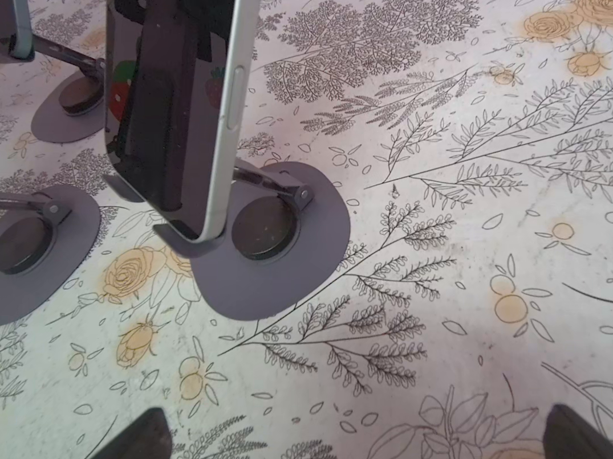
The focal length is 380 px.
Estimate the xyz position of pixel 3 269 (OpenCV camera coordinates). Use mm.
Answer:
(-167, 20, 242)

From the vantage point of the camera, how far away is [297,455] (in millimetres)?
152

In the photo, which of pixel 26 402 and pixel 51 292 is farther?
pixel 51 292

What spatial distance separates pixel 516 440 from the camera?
130 mm

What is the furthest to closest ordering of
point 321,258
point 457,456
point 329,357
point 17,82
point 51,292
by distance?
point 17,82
point 51,292
point 321,258
point 329,357
point 457,456

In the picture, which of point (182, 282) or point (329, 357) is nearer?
point (329, 357)

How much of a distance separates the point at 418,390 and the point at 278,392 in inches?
2.25

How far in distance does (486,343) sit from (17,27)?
0.952 ft

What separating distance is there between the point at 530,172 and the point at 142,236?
0.689 ft

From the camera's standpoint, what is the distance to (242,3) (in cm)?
9.9

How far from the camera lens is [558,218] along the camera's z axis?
6.33 inches

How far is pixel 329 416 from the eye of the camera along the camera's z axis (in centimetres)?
15.4

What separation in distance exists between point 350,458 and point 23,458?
143mm

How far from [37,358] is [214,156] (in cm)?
15.9

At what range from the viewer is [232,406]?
16.8 cm

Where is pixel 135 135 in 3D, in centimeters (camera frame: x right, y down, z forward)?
(-6.2, -3.3, 15.1)

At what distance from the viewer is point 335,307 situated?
17.4 centimetres

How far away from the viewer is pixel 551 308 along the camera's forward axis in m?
0.145

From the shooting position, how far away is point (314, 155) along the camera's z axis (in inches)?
8.74

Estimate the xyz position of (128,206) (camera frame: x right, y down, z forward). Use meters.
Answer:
(-0.104, -0.014, 0.246)

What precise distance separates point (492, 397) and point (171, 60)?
15.6 centimetres

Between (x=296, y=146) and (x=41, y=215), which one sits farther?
(x=41, y=215)

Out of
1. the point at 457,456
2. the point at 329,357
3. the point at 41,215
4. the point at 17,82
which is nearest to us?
the point at 457,456
